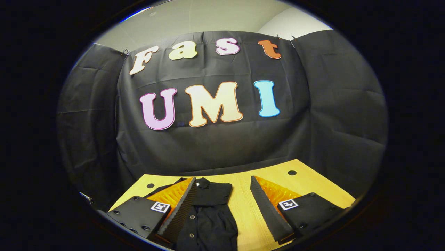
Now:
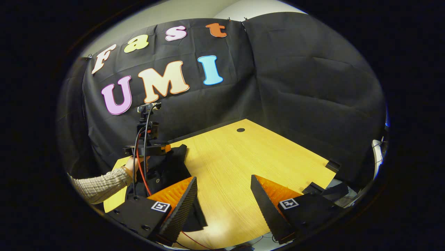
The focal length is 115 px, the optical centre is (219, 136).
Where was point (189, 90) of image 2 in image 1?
[242, 120]
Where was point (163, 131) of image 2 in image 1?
[205, 160]
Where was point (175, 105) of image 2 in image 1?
[224, 135]
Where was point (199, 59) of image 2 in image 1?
[255, 83]
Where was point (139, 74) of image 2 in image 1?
[186, 90]
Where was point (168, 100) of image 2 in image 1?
[217, 127]
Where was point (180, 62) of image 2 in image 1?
[235, 84]
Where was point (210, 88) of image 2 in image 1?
[265, 121]
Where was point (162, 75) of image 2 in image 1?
[213, 96]
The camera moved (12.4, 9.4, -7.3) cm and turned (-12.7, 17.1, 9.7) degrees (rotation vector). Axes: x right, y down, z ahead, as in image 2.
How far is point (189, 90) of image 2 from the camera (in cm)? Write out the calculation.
Match in image 1: (242, 120)
Lens distortion: too large to triangulate
Depth by eye ~ 76.8 cm
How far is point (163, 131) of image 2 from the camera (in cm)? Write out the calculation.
Match in image 1: (205, 160)
Lens distortion: too large to triangulate
Depth by eye ~ 80.9 cm
